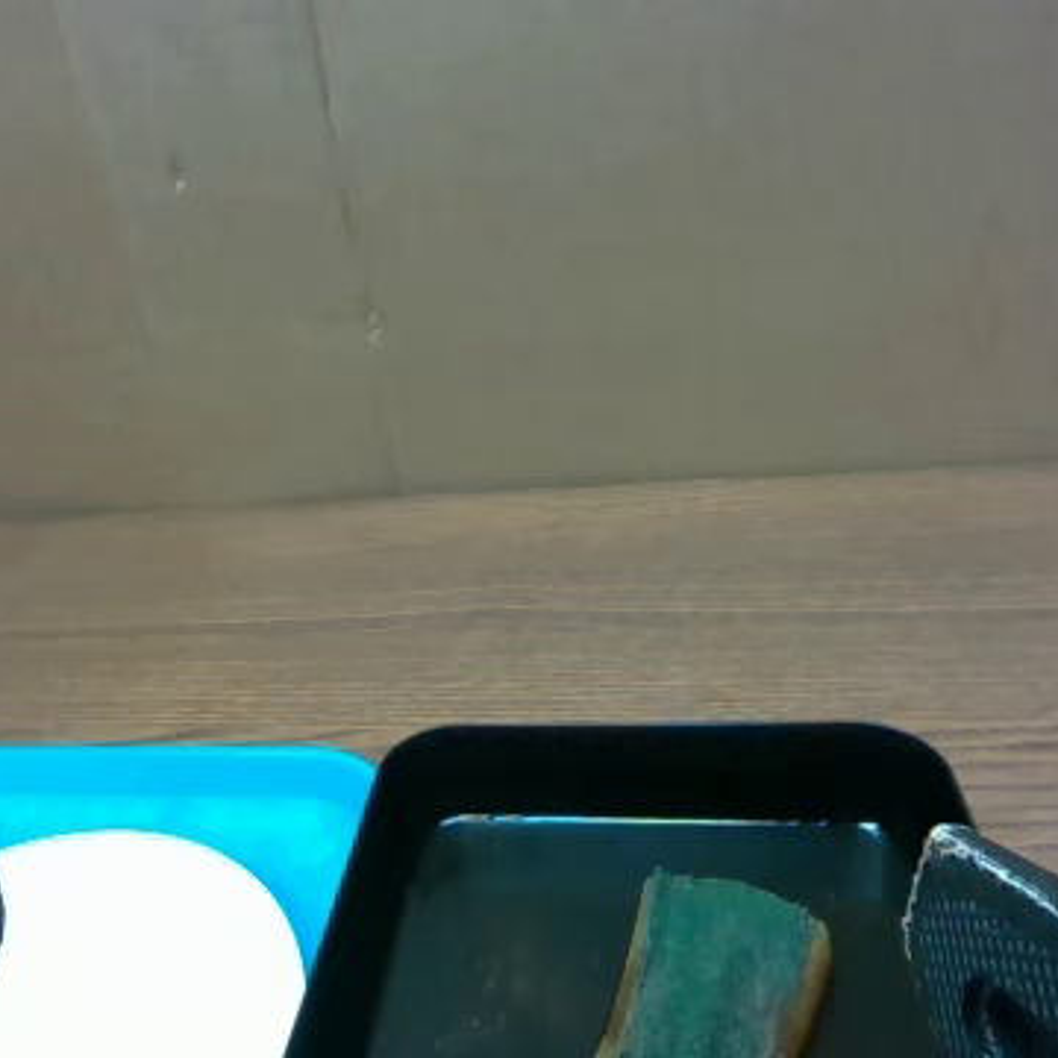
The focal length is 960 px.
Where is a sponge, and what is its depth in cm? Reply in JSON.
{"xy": [730, 950], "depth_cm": 26.1}
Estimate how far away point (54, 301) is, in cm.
62.6
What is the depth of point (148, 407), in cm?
65.0
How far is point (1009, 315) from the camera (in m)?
0.53
